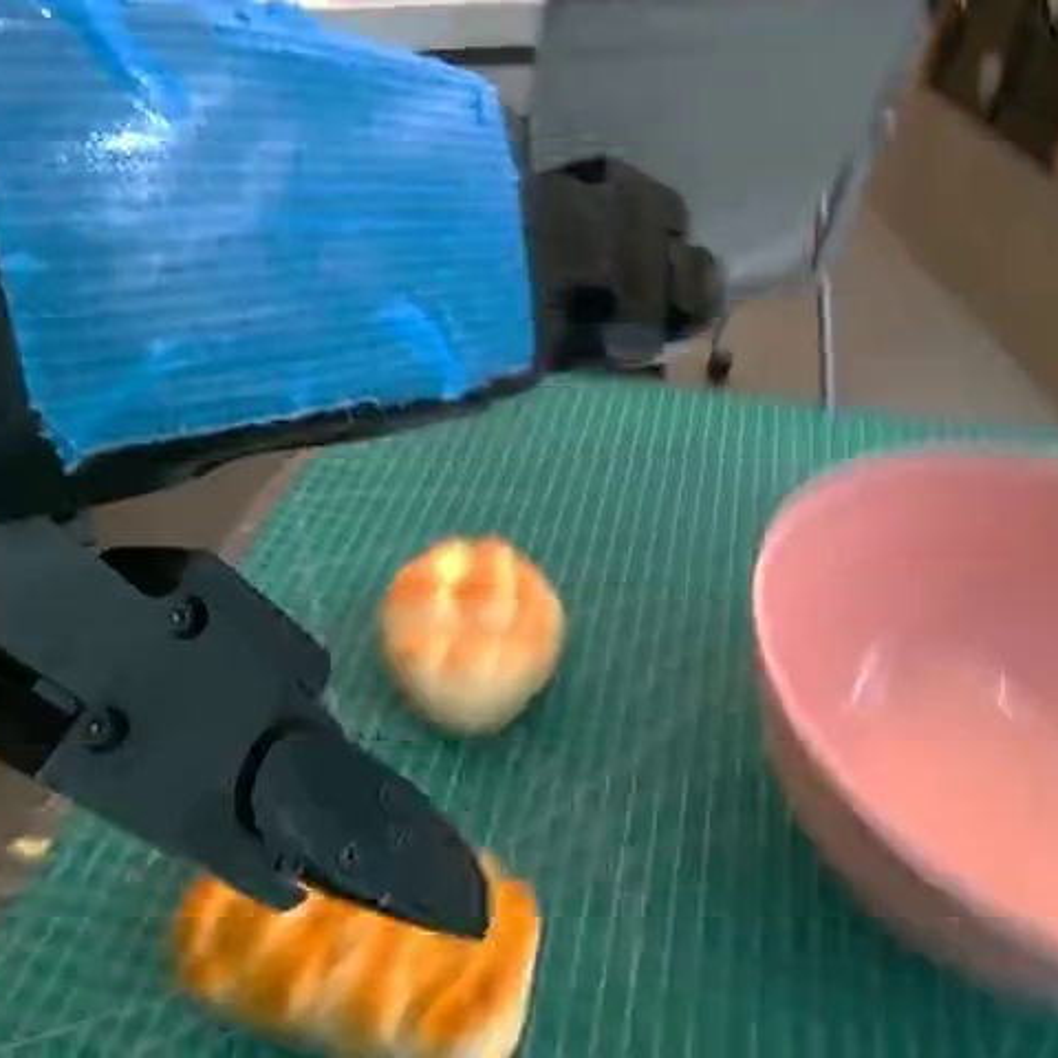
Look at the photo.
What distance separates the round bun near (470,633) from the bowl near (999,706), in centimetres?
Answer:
20.8
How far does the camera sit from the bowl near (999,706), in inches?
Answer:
13.2
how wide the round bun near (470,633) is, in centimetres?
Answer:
7.4
